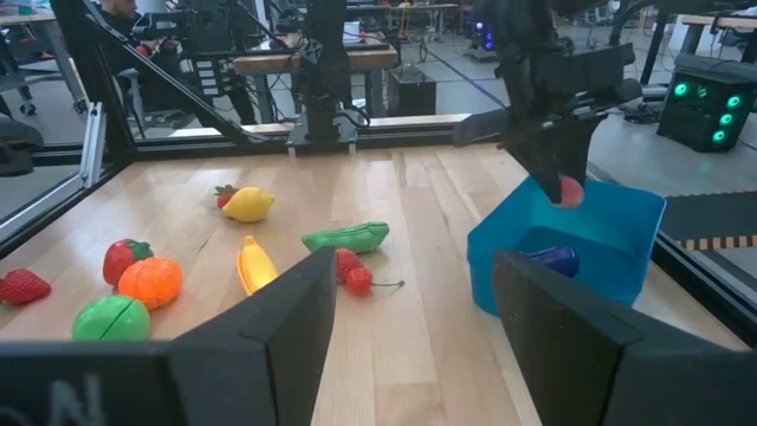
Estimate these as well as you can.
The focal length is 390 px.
**Gripper needs to go left or right to reach the blue tupperware?**
Right

**Measure the sideways offset of the purple eggplant from the jaws.**
Right by 15.5 centimetres

**Is the banana at x=256, y=268 positioned less than 10 centimetres from the arm's fingertips?**
No

